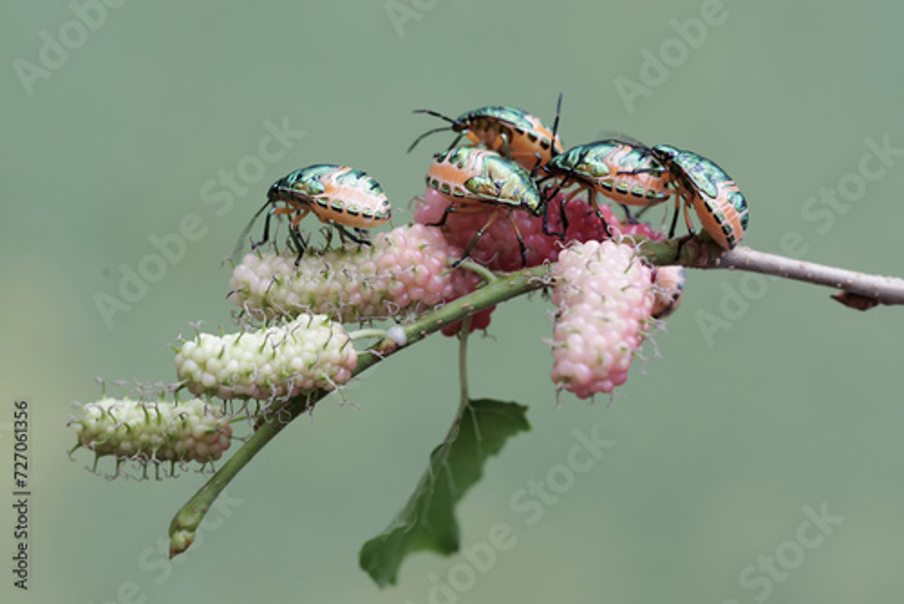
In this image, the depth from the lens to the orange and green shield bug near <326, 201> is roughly 154 mm.
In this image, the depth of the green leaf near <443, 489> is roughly 165 mm.
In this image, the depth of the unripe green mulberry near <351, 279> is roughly 153 mm.
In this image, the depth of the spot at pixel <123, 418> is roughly 146 mm.
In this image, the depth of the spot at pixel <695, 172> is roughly 152 mm.
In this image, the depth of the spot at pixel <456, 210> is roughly 158 mm.
